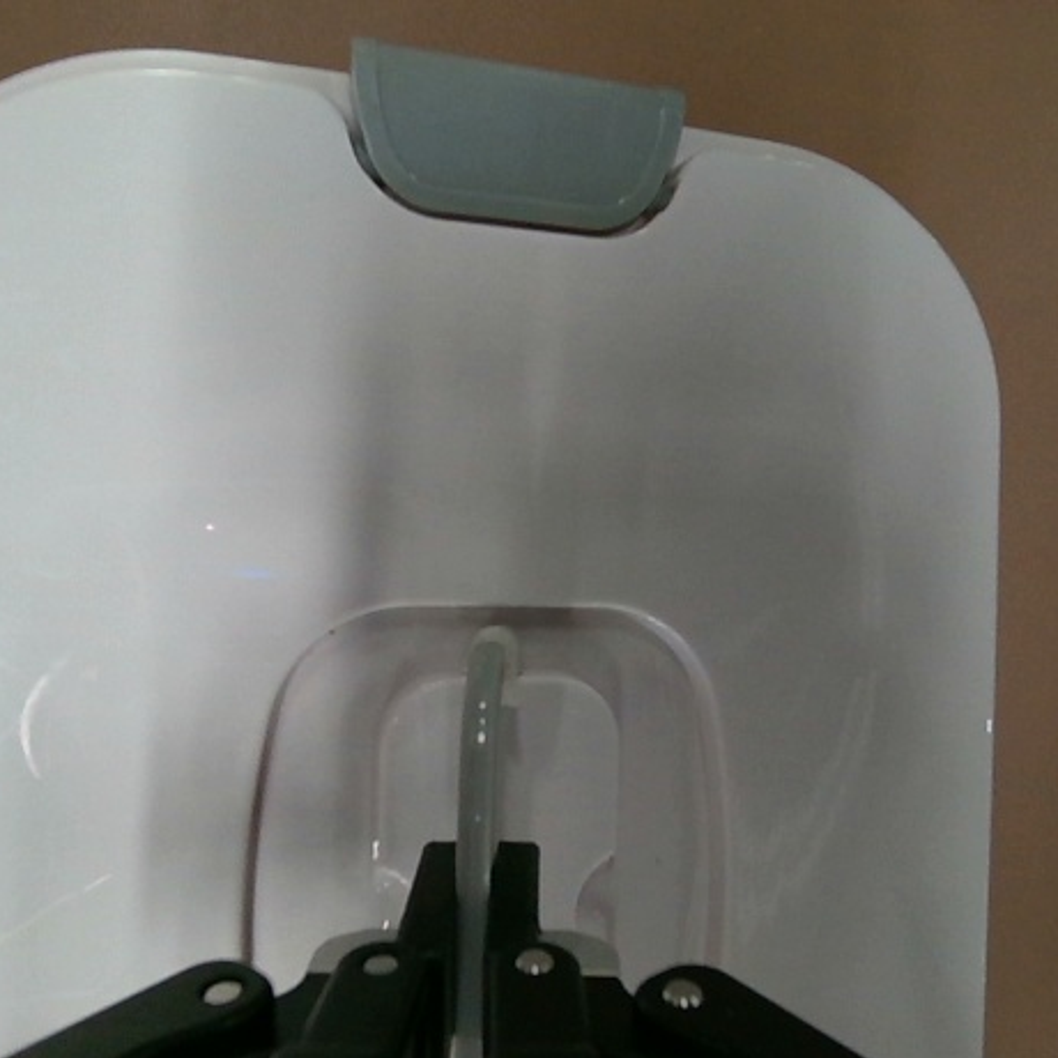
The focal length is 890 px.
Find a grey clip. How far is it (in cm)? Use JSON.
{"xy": [468, 139], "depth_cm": 16.9}
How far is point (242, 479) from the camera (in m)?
0.171
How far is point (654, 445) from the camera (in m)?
0.189
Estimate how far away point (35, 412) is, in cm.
15.8
